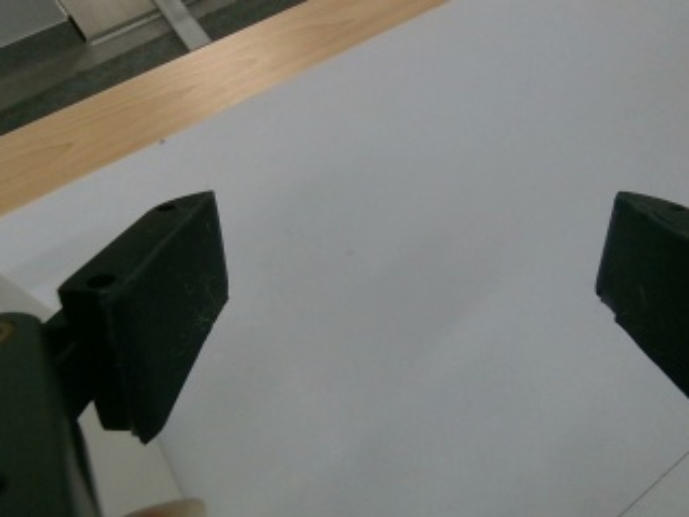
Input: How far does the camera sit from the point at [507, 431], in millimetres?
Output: around 193 mm
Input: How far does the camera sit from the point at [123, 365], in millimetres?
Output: around 73 mm
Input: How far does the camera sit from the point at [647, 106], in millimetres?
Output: around 272 mm
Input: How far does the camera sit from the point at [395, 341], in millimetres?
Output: around 220 mm
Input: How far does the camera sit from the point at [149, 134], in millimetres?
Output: around 341 mm
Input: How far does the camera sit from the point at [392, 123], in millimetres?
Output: around 289 mm
